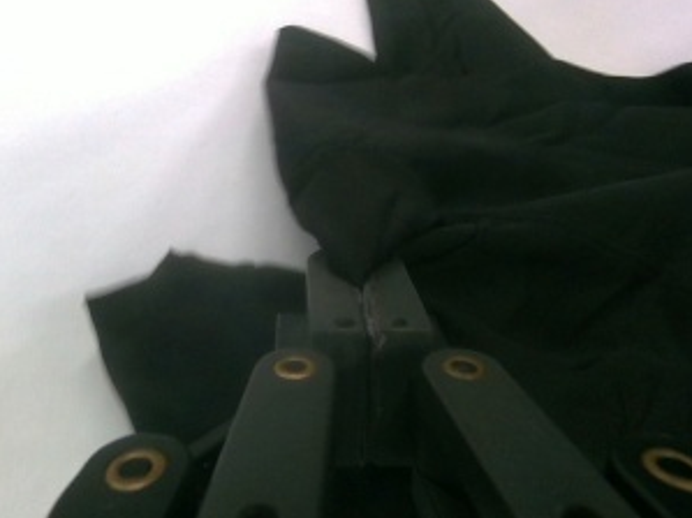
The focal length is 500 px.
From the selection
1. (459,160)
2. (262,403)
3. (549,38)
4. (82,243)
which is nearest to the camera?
(262,403)

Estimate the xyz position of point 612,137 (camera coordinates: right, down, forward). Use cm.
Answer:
(11.5, -5.3, 22.9)

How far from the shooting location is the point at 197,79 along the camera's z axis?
19.9 centimetres

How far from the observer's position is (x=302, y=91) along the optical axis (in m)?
0.201

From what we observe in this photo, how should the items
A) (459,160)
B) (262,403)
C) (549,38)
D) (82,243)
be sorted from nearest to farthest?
(262,403), (82,243), (459,160), (549,38)

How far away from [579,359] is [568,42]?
0.194 metres

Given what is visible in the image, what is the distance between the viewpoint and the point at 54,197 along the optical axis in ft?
0.515

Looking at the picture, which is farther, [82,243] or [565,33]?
[565,33]

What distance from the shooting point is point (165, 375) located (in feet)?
0.396

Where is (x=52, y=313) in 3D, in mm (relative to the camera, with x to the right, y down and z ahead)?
(-86, 16, 140)

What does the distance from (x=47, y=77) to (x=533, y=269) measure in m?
0.191

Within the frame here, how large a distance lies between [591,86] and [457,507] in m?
0.244

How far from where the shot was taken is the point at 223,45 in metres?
0.212

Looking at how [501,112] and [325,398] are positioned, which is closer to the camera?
[325,398]

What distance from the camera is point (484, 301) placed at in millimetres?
175

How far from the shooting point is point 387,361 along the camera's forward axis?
0.082m

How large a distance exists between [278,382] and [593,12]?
13.14 inches

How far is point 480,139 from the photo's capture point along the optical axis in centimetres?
20.4

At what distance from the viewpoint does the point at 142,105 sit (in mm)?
185

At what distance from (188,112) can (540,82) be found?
0.161 m

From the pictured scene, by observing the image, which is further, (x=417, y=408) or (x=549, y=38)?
(x=549, y=38)

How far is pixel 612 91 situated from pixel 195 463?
27.3 cm

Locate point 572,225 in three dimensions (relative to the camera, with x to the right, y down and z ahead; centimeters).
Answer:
(8.2, -1.2, 19.0)
